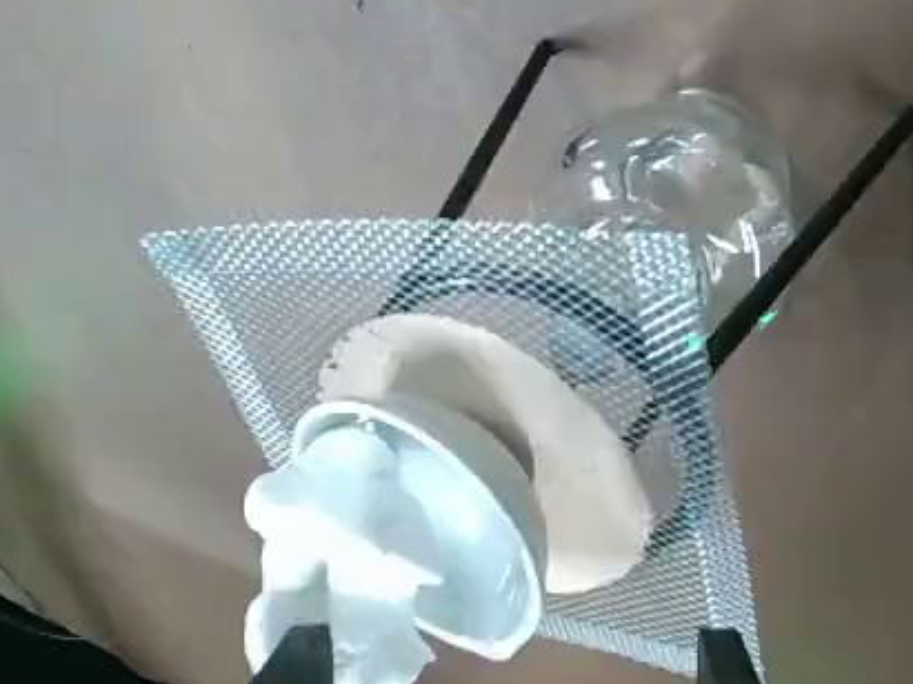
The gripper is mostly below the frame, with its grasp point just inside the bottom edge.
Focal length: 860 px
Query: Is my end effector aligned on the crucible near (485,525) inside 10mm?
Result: no
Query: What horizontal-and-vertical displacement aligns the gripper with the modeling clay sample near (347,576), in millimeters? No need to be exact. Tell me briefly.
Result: Translate 31mm left and 15mm up.
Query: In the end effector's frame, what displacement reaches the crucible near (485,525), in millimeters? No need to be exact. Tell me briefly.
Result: Move the gripper 7mm left, 22mm up and 7mm forward.
